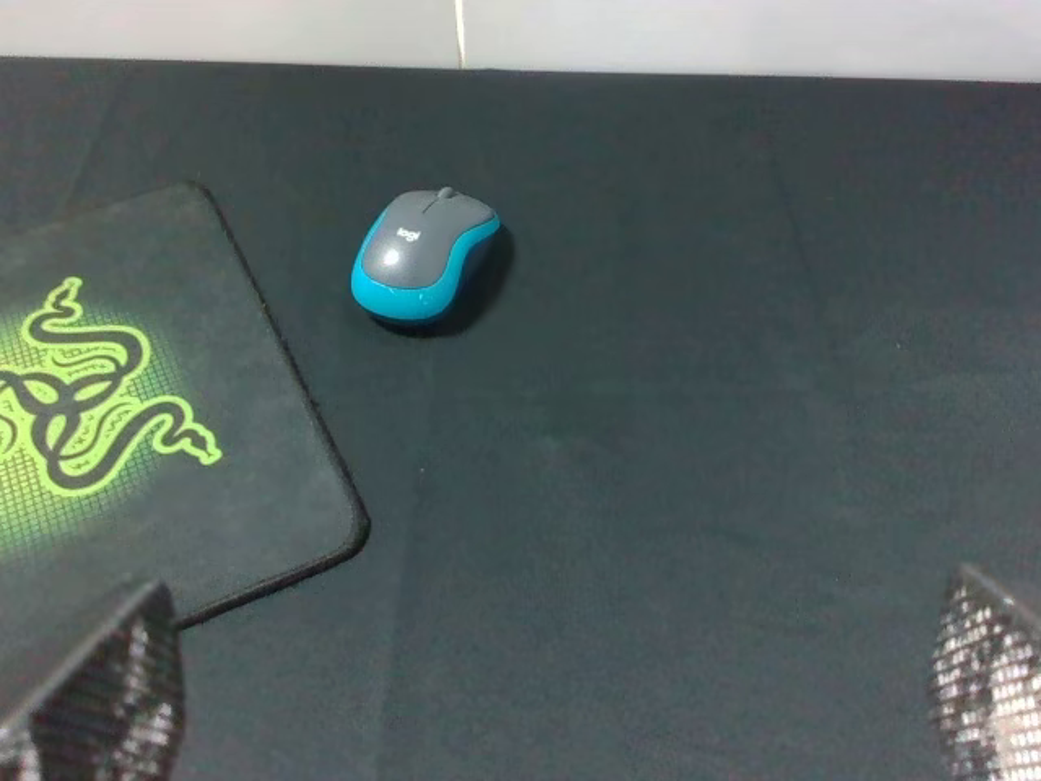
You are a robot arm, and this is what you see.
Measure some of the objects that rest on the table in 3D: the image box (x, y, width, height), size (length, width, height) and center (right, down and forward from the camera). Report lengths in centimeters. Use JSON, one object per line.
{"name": "blue gray computer mouse", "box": [351, 187, 150, 137], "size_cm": [7.9, 5.2, 4.3], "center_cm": [-4.8, -6.5, 50.7]}

